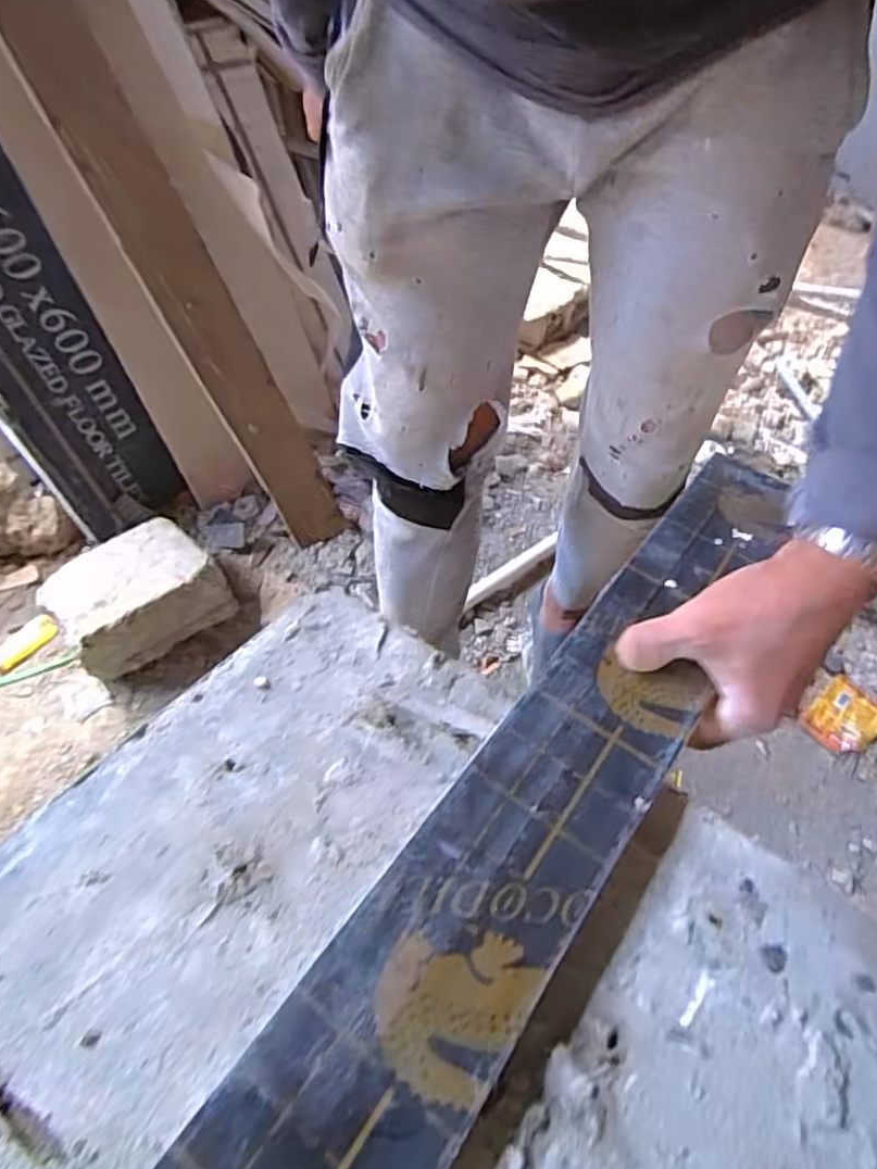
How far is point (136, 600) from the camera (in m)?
0.862
